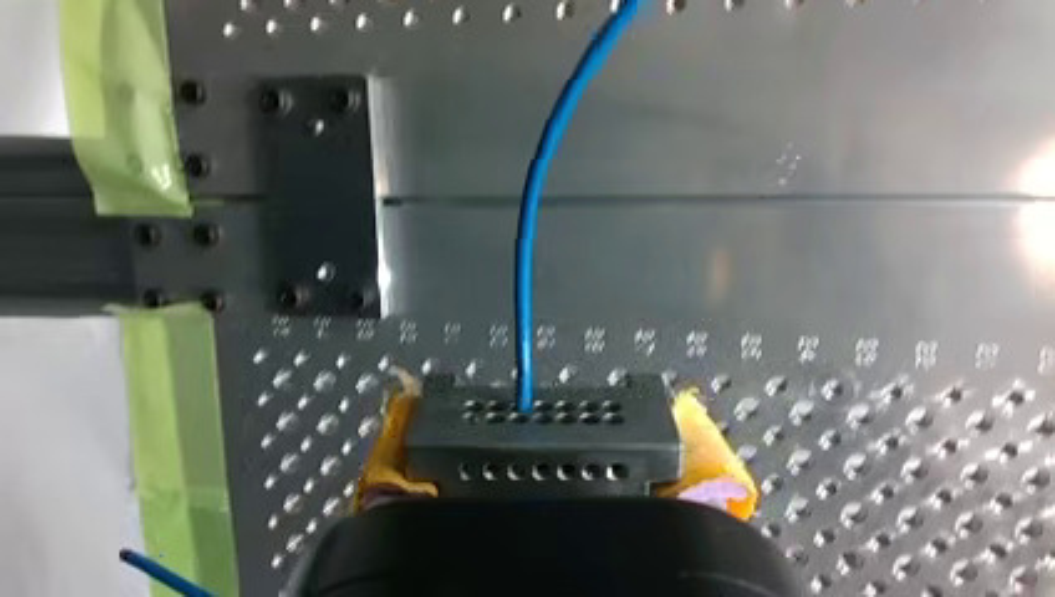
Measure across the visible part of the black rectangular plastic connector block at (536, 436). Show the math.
Real size ≈ 4.0 cm
Endpoints: (406, 436), (678, 436)
Size in pixels = 678 − 406 = 272 px
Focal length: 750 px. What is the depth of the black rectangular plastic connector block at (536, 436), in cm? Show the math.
Depth = focal length × real size / size in pixels = 750 × 4.0 / 272 = 11.0 cm
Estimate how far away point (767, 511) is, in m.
0.29
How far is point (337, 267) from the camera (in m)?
0.31
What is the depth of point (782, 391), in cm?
28.4
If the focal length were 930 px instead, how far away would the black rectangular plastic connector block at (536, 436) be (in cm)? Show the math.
Depth = focal length × real size / size in pixels = 930 × 4.0 / 272 = 13.7 cm
